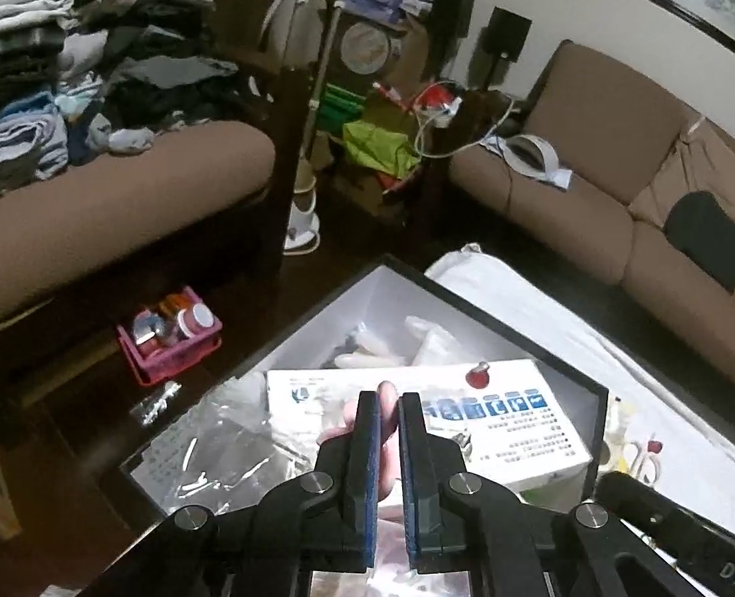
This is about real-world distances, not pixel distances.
From the point at (435, 497) to the point at (594, 4) it is 79.0 in.
As far as I can tell, the point at (557, 73) is 54.6 in from the camera.
From where the picture was taken, the point at (435, 497) is about 3.0 in away.
Seen from the camera, the point at (563, 298) lies at a depth of 44.8 in.
Of the point at (125, 337) and the point at (594, 4), nearest the camera position is the point at (125, 337).
Between the point at (582, 210) and the point at (430, 486), the one lying at greater depth is the point at (582, 210).
